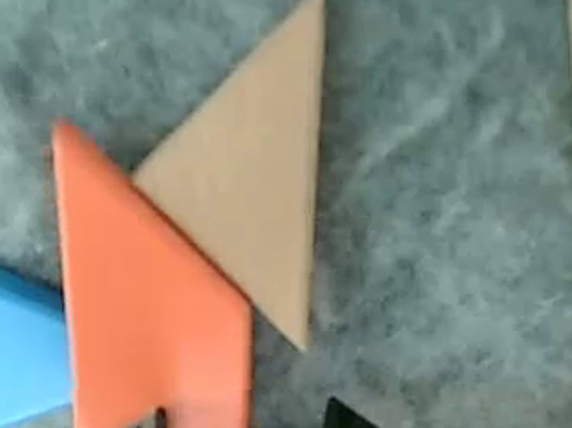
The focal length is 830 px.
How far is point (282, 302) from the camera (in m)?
0.114
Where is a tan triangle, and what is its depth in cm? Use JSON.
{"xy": [253, 185], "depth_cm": 10.7}
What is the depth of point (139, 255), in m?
0.110
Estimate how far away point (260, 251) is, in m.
0.111
